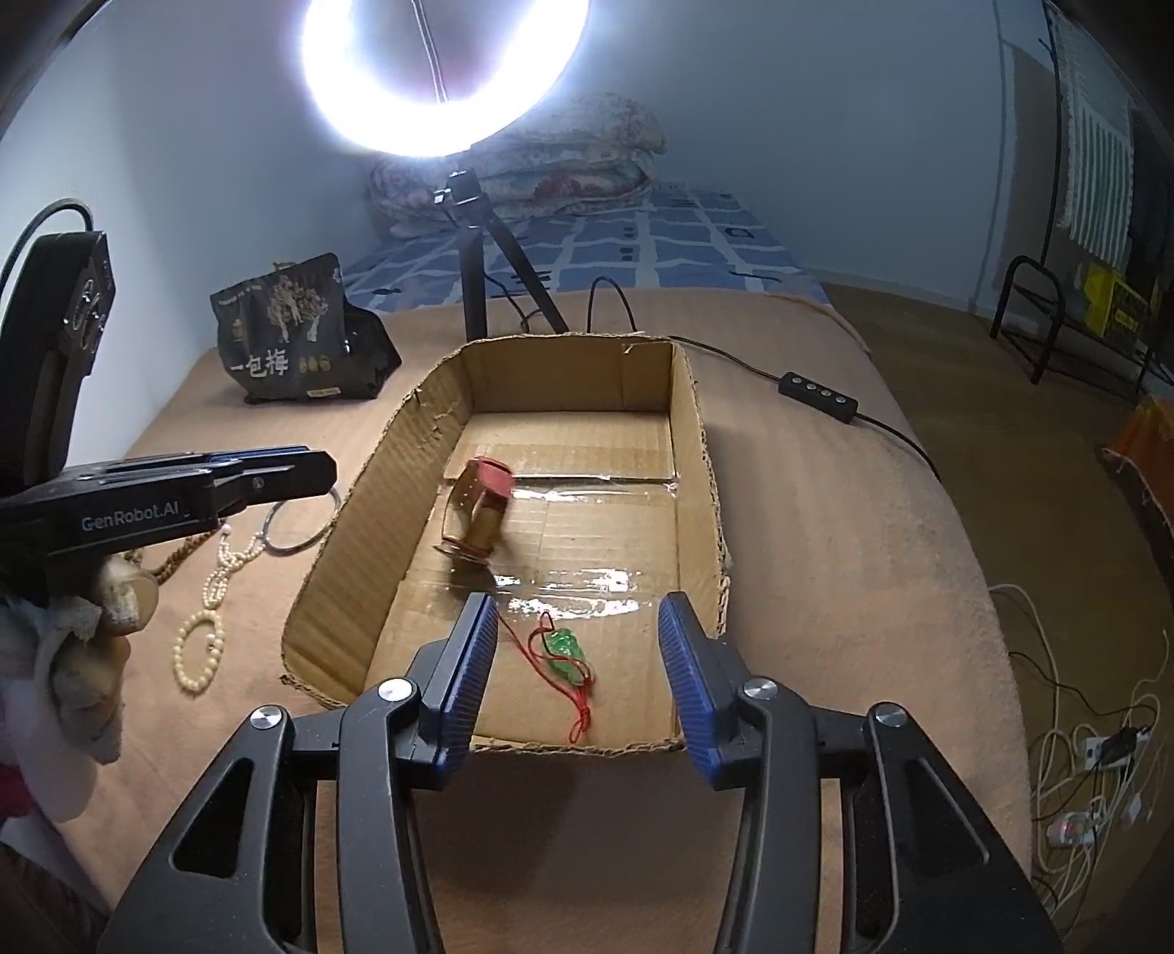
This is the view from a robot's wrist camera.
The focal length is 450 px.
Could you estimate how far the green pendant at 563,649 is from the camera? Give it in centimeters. 20.2 cm
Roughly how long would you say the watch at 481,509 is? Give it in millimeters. 57 mm
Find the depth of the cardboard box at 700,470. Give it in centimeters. 21.6 cm
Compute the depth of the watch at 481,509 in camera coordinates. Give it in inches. 8.9 in
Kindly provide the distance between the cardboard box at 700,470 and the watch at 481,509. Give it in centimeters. 11.1 cm
